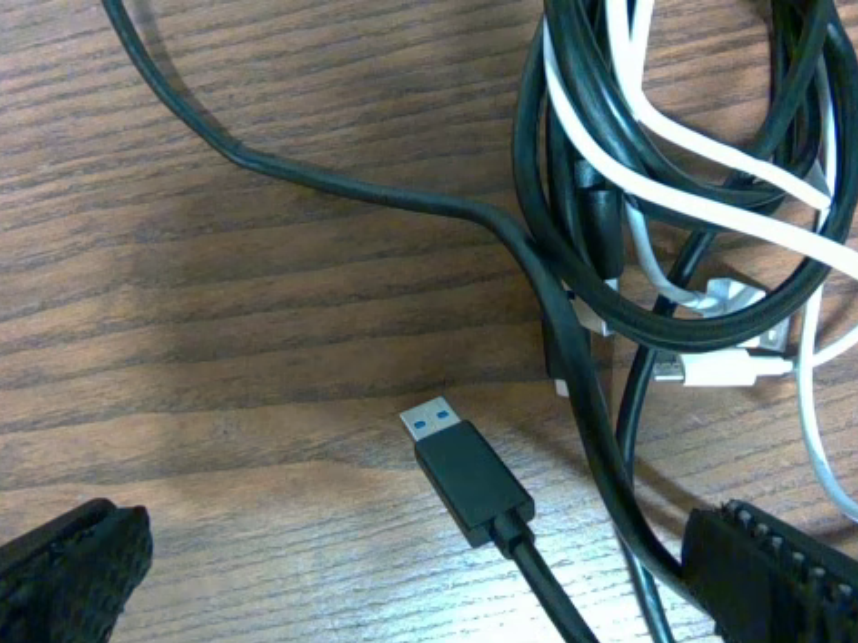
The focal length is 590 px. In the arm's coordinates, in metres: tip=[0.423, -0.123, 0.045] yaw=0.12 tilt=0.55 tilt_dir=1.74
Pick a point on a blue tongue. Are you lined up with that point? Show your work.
Blue tongue: at (420, 424)
Where the gripper would land: (422, 482)
Error right in the image ≈ 0.000 m
Error up in the image ≈ 0.015 m
Image right, in the arm's axes = (cos(yaw), sin(yaw)) = (cos(0.12), sin(0.12)) = (0.993, 0.120)
Image up, in the arm's axes = (-sin(yaw), cos(yaw)) = (-0.120, 0.993)
Move = error right × image right + error up × image up = 0.000 × (0.993, 0.120) + 0.015 × (-0.120, 0.993) = (-0.002, 0.015) m
Target = tip + move = (0.423, -0.123) + (-0.002, 0.015) = (0.421, -0.108) m
Length of the move = √((-0.002)² + 0.015²) = 0.015 m
Lined up (within 0.02 m)? 0.015 < 0.02, so yes
